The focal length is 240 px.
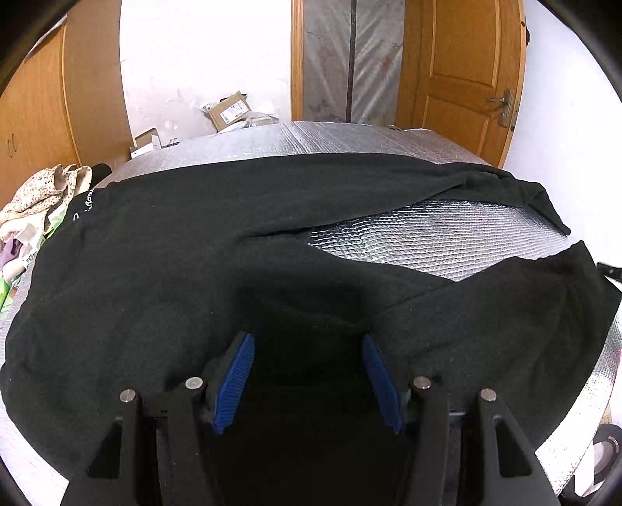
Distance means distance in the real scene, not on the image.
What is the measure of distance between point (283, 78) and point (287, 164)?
118.5 cm

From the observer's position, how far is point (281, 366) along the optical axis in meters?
0.12

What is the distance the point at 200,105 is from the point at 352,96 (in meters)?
1.02

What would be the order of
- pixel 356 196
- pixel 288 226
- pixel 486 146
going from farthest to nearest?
1. pixel 486 146
2. pixel 356 196
3. pixel 288 226

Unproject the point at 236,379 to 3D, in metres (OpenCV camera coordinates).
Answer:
(-0.029, 0.043, 0.087)

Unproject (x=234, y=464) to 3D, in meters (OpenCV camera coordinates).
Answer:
(-0.034, 0.088, 0.080)

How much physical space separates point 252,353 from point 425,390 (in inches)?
3.13

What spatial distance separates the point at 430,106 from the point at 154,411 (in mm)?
1649

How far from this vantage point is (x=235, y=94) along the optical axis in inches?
35.92

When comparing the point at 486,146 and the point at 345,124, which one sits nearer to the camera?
the point at 345,124

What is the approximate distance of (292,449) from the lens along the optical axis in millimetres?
88

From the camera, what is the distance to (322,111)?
137.8cm

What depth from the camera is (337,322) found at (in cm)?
12.8

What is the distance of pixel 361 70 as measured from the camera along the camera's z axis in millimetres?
1180

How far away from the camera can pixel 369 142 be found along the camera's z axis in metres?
0.40

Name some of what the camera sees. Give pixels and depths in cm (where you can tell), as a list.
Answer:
- cream floral cloth (47, 191)
- black trousers (163, 273): 14.2 cm
- desk (447, 241): 19.4 cm
- wooden door (466, 70)

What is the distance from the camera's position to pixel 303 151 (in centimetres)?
33.6

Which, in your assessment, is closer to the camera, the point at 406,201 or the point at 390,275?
the point at 390,275
